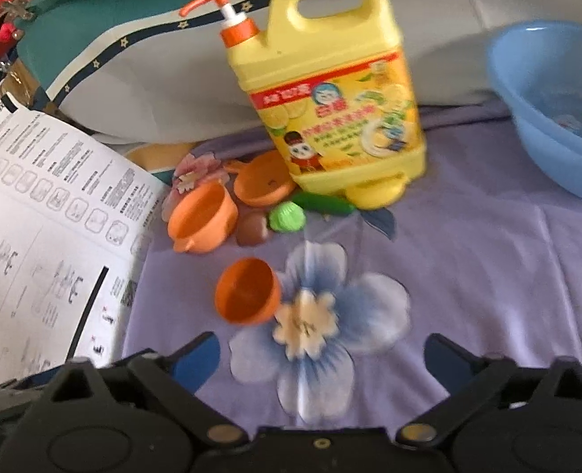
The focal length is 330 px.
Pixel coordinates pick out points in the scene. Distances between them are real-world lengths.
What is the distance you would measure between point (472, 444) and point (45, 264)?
540 mm

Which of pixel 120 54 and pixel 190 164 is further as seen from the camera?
pixel 190 164

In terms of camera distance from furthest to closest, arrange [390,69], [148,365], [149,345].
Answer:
[149,345] > [390,69] > [148,365]

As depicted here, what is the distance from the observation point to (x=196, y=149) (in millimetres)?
504

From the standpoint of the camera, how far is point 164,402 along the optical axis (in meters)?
0.065

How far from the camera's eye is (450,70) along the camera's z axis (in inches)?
13.29

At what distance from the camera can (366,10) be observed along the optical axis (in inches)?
8.54

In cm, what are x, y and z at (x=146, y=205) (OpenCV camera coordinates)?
(-26.3, -5.8, 55.9)

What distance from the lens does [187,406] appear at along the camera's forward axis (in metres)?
0.064

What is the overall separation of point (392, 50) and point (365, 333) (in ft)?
0.780

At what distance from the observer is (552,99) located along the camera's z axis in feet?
0.989

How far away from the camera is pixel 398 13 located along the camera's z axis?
322mm

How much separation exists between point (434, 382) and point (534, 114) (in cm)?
22.6

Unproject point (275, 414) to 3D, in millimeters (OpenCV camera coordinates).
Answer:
(-15, 148, 249)

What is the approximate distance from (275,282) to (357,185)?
0.448 feet

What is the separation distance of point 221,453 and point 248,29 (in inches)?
11.82

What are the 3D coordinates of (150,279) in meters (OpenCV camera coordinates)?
(-0.193, 0.056, 0.423)

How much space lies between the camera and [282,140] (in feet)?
1.062

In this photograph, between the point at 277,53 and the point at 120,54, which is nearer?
the point at 277,53

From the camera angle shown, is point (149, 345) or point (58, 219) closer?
point (149, 345)

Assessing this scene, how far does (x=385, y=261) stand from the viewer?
0.294 metres

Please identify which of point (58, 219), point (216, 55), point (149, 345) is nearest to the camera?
point (149, 345)

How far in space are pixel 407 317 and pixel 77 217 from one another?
1.652ft
